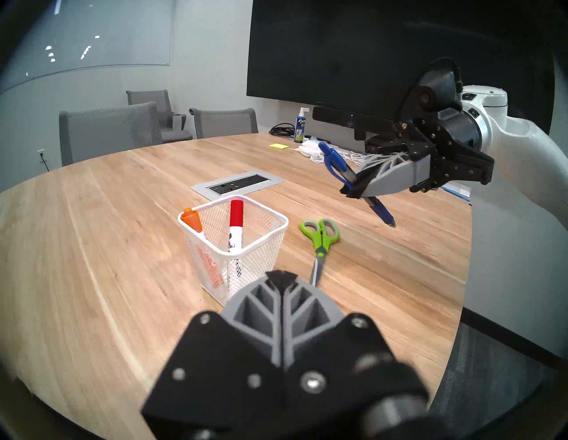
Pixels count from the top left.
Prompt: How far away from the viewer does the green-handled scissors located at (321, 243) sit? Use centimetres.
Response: 38.9 cm

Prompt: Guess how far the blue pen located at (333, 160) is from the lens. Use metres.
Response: 0.167 m

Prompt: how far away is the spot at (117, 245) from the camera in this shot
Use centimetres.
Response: 32.9 cm

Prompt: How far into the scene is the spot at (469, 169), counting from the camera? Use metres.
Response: 0.170 m

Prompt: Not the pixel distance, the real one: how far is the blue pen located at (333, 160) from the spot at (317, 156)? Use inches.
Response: 31.9 in

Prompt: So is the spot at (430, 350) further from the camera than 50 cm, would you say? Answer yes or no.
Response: no

